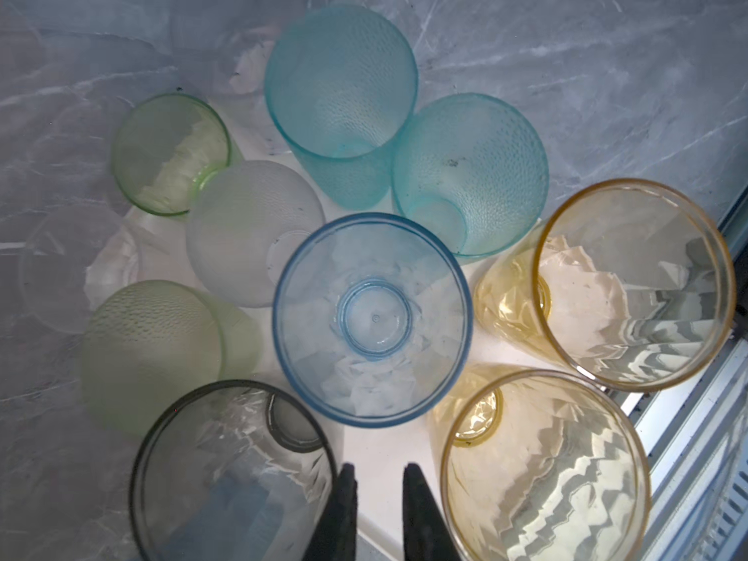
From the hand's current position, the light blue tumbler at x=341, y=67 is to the left.
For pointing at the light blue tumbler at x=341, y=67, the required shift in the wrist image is up.
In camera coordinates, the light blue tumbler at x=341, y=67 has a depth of 17.5 centimetres.
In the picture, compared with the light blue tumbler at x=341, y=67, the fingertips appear lower.
